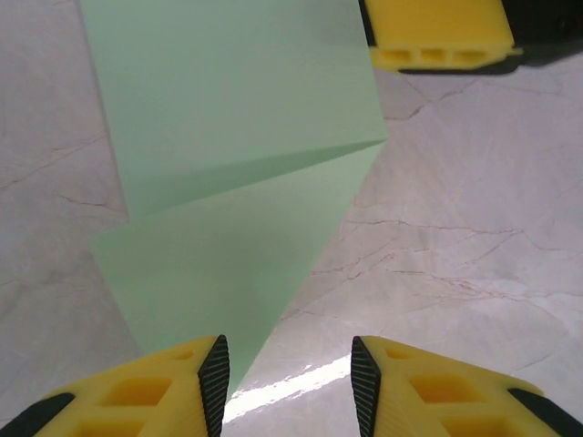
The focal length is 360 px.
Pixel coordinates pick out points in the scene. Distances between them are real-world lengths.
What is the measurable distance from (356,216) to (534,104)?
0.134m

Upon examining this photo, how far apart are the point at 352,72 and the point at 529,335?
17.0 centimetres

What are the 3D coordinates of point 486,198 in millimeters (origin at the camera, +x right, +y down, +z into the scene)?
(107, -12, 190)

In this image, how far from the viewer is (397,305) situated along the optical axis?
0.558 feet

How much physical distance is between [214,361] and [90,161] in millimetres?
99

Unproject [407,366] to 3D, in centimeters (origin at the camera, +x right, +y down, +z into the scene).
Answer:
(2.4, 2.9, 7.1)

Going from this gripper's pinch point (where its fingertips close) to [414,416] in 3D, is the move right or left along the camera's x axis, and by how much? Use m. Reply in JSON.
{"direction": "right", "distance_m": 0.020}

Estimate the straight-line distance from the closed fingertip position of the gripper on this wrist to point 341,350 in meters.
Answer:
0.075

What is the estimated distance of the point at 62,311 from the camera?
130 millimetres

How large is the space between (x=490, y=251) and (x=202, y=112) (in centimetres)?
16.1

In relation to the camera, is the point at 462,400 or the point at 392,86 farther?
the point at 392,86

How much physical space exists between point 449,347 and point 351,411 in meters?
0.059

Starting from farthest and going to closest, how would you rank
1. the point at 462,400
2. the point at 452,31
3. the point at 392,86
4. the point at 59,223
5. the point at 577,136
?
the point at 577,136 → the point at 392,86 → the point at 59,223 → the point at 452,31 → the point at 462,400

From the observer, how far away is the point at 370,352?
0.078 meters

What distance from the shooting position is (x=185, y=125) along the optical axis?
0.479 ft

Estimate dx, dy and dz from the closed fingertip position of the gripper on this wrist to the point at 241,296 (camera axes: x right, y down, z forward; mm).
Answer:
(-18, -6, 43)

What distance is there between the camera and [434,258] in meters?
0.178

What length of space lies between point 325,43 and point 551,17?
6.9 cm

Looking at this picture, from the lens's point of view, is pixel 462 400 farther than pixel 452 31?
No

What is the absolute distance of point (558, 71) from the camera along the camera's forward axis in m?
0.213

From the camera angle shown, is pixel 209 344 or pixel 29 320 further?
pixel 29 320

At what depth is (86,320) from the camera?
132 mm

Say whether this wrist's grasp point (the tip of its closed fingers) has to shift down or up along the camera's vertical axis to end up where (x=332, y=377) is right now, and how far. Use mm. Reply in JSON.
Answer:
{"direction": "down", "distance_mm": 35}

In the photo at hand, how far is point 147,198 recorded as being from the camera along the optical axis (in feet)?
0.463

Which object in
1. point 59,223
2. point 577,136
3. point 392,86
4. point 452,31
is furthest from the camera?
point 577,136

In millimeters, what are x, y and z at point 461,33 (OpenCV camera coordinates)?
(54, -58, 110)

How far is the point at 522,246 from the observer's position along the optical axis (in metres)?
0.195
